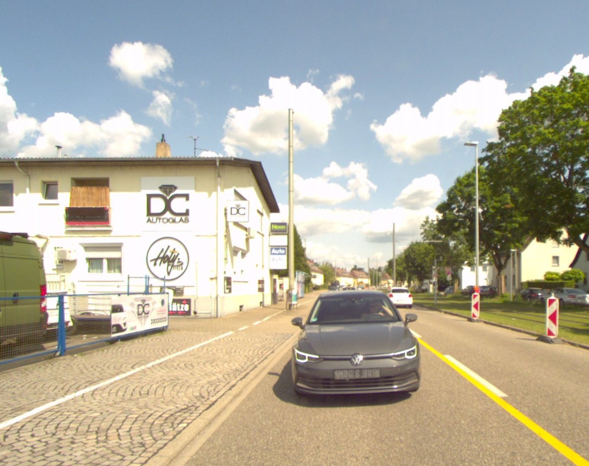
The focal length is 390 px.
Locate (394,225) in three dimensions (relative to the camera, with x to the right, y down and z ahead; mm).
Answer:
(13916, -941, 51811)

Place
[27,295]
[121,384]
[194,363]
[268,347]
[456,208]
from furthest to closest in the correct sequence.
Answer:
[456,208] > [268,347] > [27,295] > [194,363] > [121,384]

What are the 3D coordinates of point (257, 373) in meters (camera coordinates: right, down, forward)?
(-0.68, 2.70, 7.34)

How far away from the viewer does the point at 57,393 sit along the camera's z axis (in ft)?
20.1

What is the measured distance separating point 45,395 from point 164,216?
44.5 ft

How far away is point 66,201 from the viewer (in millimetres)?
19916

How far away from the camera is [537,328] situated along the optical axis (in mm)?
12796

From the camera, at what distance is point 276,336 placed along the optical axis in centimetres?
1275

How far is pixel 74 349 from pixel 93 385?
14.2 feet

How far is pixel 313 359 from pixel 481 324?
502 inches

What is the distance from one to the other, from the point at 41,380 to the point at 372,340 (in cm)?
576

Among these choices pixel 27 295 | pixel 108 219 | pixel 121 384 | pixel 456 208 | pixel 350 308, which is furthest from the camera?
pixel 456 208

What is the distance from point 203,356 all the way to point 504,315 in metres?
16.8

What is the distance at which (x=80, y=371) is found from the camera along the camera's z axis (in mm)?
7715

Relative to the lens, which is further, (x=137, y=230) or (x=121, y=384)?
(x=137, y=230)

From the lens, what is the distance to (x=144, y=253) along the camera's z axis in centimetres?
1911

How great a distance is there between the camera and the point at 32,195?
2019cm

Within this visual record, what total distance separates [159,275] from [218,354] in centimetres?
1043

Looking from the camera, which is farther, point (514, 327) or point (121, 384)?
point (514, 327)

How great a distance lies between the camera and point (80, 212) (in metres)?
19.4

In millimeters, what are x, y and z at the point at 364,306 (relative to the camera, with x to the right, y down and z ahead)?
(1187, 1215, 6205)

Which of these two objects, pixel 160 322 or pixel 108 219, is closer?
pixel 160 322

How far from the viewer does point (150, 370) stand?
25.0 feet
